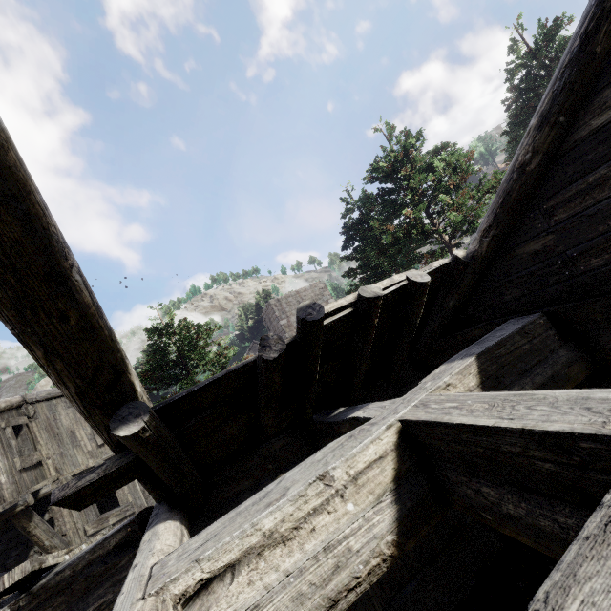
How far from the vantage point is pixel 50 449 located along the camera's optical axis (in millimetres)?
10195

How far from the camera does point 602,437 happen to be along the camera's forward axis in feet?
4.03

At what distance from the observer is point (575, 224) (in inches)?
127

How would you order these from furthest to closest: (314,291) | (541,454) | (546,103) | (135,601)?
(314,291) > (546,103) > (135,601) > (541,454)

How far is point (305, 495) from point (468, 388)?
1773mm

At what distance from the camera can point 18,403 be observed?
10.0m

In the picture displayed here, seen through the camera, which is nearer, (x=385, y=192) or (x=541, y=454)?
(x=541, y=454)

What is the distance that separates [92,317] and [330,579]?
7.55ft

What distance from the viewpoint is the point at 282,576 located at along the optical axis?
194 cm

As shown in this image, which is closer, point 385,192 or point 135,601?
point 135,601

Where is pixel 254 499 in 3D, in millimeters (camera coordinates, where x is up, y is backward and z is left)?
(-1438, -2262, 378)

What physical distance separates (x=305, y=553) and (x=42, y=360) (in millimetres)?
2133

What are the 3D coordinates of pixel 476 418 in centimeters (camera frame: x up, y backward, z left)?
(-68, -183, -103)

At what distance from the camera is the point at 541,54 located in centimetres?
1366

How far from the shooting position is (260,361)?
284cm

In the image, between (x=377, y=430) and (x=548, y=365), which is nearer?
(x=377, y=430)

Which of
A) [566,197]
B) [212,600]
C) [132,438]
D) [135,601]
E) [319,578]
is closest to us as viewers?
[135,601]

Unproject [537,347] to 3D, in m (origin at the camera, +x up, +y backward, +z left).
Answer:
(-0.46, -3.28, -2.49)

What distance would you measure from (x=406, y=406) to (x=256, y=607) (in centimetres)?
168

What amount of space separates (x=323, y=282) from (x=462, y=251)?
25574 millimetres

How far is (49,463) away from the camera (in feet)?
32.8

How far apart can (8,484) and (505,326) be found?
11.8 meters

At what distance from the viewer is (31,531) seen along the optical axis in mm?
8125
